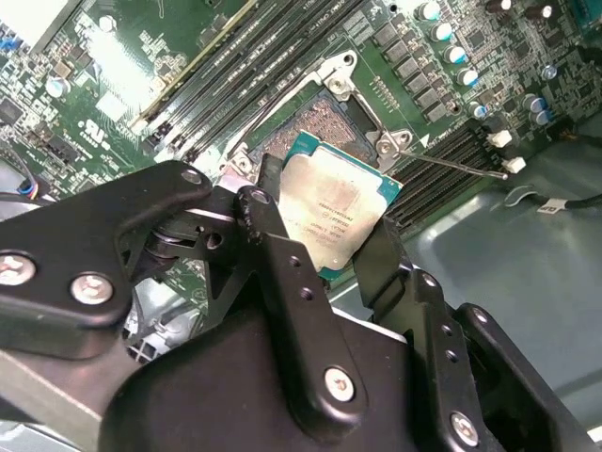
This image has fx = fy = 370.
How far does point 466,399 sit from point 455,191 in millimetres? 189
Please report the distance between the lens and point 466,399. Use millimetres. 75
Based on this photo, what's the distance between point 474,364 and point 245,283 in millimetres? 70
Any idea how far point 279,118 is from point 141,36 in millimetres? 83
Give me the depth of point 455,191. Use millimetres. 241
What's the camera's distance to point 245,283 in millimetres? 90
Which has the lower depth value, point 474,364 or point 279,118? point 474,364
